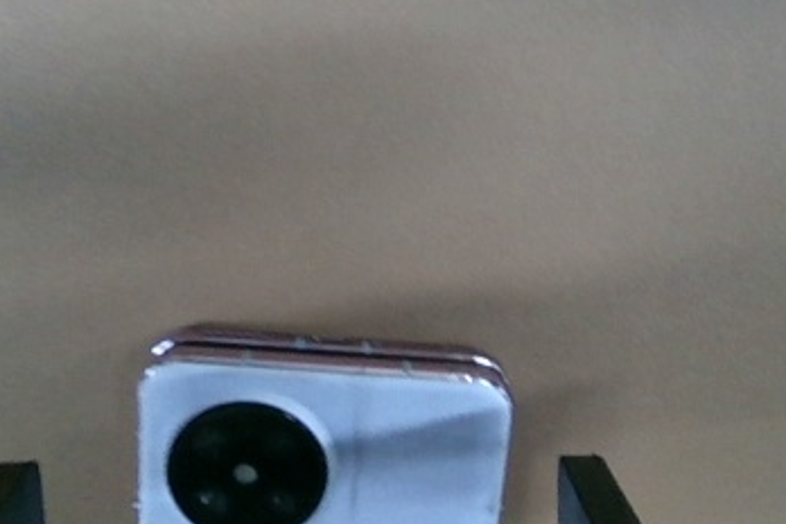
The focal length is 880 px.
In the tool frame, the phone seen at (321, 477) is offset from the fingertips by 0.4 centimetres to the right, 0.1 centimetres down and 0.1 centimetres forward.
